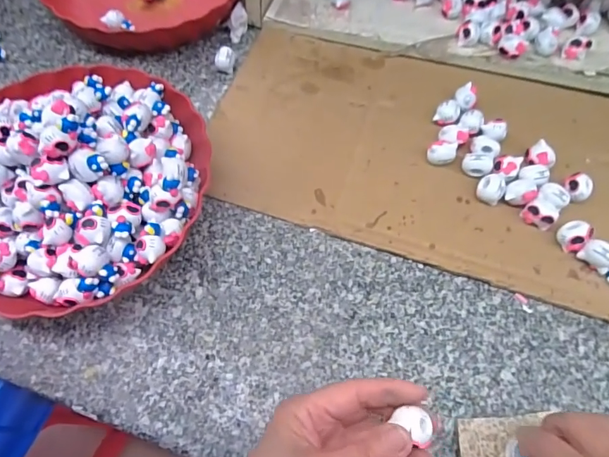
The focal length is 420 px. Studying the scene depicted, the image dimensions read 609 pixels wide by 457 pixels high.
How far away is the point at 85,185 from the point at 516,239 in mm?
367

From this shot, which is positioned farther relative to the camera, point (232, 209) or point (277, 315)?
point (232, 209)

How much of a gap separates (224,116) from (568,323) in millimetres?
366

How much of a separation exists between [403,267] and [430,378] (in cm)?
9.3

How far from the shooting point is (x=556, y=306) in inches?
14.31

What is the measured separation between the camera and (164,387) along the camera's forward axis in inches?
12.53

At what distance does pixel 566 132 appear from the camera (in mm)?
445

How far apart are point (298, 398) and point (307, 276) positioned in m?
0.124

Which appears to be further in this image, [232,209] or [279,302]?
[232,209]

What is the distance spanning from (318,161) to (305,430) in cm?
24.9

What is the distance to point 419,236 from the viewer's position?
382 millimetres

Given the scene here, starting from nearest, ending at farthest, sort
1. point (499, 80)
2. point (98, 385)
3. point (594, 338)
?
point (98, 385), point (594, 338), point (499, 80)

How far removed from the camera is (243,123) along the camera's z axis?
1.427 ft

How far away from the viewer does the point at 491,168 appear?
15.81 inches

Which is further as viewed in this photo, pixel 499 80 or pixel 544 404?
pixel 499 80

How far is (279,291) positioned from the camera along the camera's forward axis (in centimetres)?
35.9

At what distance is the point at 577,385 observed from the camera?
13.32 inches

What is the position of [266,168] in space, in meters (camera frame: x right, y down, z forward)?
(-0.037, -0.058, 0.411)

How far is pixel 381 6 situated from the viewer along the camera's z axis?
51.8 cm

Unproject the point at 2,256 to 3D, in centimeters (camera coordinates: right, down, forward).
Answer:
(-23.2, 2.1, 31.1)

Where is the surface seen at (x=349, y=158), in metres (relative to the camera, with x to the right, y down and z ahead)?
(0.044, -0.069, 0.421)

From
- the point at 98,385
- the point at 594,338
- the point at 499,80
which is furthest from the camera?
the point at 499,80

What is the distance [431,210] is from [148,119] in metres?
0.268
